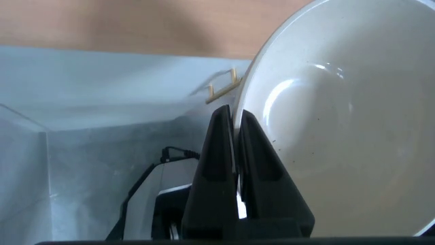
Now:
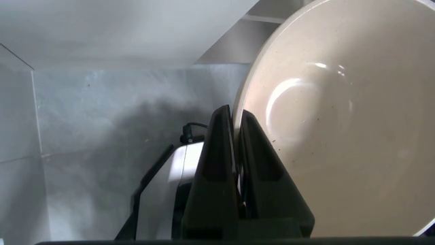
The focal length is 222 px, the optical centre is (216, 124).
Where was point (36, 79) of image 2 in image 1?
[49, 134]
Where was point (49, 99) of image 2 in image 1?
[58, 150]
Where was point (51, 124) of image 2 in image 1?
[59, 170]
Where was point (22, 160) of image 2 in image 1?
[38, 203]
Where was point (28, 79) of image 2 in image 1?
[44, 136]
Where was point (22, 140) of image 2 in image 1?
[39, 186]
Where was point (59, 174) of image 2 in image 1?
[63, 211]
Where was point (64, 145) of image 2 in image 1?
[68, 187]
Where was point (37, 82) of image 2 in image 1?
[49, 136]
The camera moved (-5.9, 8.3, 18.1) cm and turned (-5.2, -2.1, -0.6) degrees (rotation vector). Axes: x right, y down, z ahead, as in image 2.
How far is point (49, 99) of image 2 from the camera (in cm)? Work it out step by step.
Match in image 1: (58, 150)
Lens distortion: small
Without the rotation = (58, 150) rotated by (5.2, 2.1, 0.6) degrees = (71, 128)
Shift in y = 128 - 99 = 29 px
Pixels from centre = 128 - 124 = 4 px
Depth = (focal length * move down - pixels from centre * move ahead) / shift = (222 * 8.3 - 4 * 18.1) / 29 = (1842.6 - 72.4) / 29 = 1770.2 / 29 = 61.0 cm
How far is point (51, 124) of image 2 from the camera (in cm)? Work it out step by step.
Match in image 1: (59, 170)
Lens distortion: small
Without the rotation = (59, 170) rotated by (5.2, 2.1, 0.6) degrees = (73, 147)
Shift in y = 147 - 124 = 23 px
Pixels from centre = 147 - 124 = 23 px
Depth = (focal length * move down - pixels from centre * move ahead) / shift = (222 * 8.3 - 23 * 18.1) / 23 = (1842.6 - 416.3) / 23 = 1426.3 / 23 = 62.0 cm
